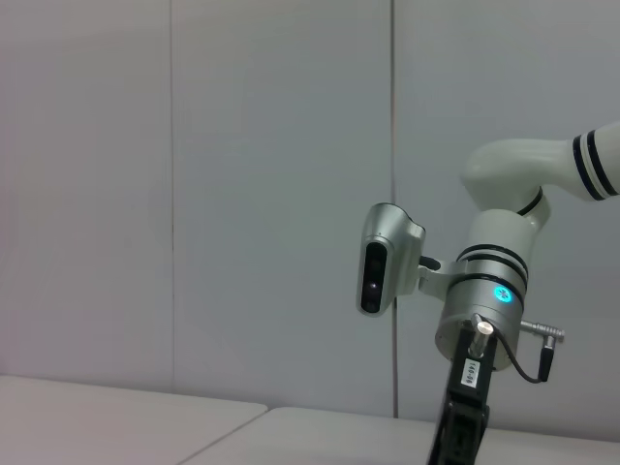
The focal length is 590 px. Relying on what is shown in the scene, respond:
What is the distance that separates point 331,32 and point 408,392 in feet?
1.750

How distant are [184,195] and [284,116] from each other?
0.210 m

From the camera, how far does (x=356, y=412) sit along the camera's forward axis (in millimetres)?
861

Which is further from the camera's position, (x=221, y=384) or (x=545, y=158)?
(x=221, y=384)

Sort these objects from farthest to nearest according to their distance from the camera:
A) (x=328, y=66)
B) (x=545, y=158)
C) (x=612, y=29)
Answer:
(x=328, y=66), (x=612, y=29), (x=545, y=158)

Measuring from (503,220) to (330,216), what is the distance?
1.195 feet

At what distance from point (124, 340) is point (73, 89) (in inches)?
17.45

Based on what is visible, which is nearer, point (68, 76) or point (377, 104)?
point (377, 104)

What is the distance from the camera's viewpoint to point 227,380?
0.937 meters

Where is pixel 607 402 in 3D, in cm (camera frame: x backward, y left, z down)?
(-73.2, -37.4, 20.5)

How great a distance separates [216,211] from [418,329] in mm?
364

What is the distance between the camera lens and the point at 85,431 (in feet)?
2.570

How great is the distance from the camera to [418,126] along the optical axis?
82.1cm

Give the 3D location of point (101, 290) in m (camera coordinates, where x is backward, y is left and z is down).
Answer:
(-1.015, 0.345, 0.093)

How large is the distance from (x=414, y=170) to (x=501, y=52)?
0.614 feet

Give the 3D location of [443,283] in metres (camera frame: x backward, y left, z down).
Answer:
(-0.527, -0.125, 0.042)

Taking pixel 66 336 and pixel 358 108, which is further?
pixel 66 336

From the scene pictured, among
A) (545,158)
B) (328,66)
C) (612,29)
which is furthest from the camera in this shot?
(328,66)

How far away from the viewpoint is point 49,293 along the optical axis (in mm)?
1048

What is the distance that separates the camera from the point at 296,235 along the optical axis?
2.932 ft

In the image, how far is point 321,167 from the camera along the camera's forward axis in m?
0.880

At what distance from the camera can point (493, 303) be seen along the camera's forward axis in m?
0.473

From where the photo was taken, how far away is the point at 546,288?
75.8 centimetres
